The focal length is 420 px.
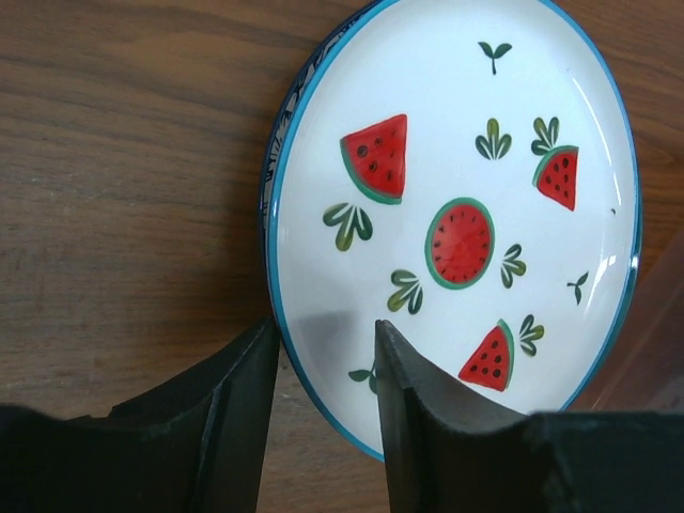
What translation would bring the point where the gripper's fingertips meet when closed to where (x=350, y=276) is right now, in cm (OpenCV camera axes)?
(0.9, -1.8, 0.9)

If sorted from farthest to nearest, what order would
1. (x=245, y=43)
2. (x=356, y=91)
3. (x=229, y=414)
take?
(x=245, y=43), (x=356, y=91), (x=229, y=414)

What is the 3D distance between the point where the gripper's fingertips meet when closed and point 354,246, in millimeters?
33

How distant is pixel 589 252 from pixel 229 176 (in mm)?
190

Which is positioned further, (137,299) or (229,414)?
(137,299)

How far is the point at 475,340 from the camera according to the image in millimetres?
194

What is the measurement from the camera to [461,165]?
17.8 centimetres

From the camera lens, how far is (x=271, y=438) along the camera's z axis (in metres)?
0.194

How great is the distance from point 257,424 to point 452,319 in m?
0.107

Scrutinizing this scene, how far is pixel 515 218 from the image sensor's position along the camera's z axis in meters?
0.198

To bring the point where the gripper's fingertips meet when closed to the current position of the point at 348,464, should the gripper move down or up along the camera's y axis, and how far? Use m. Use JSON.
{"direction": "down", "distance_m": 0.080}

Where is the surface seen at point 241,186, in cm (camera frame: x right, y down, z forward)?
(-4.6, -3.2, 17.9)

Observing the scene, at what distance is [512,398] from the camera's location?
207mm

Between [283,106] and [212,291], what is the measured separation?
3.28 inches

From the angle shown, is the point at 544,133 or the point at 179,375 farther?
the point at 544,133

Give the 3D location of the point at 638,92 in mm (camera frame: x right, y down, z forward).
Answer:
(189, -109, 268)

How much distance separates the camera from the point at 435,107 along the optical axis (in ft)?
0.548

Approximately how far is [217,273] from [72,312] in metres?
0.056

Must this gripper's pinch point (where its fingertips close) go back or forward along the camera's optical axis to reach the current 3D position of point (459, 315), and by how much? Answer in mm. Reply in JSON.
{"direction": "forward", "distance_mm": 40}

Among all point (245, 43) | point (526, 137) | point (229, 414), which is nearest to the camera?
point (229, 414)

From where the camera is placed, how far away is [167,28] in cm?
16.2

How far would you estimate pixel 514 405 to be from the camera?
0.677 ft

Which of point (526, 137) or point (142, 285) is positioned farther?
point (526, 137)

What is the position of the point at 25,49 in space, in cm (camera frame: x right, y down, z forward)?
(-11.5, -7.4, 14.6)

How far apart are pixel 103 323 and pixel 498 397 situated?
18.1 cm

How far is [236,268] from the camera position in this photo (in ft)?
0.594

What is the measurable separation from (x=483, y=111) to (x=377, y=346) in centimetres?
11.5
